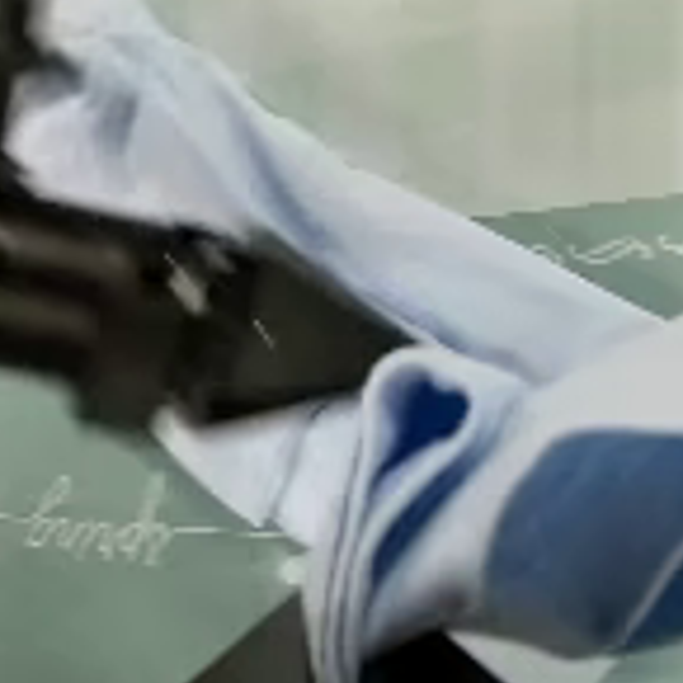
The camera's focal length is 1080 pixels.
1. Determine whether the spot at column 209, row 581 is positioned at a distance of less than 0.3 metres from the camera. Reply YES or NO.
NO.
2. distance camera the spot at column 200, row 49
0.526 metres.
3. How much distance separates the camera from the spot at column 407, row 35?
0.466 metres.
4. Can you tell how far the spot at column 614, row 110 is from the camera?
0.414 metres.
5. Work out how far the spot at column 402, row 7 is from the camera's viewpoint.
0.469 metres.
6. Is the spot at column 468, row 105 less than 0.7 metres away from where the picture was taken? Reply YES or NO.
YES.
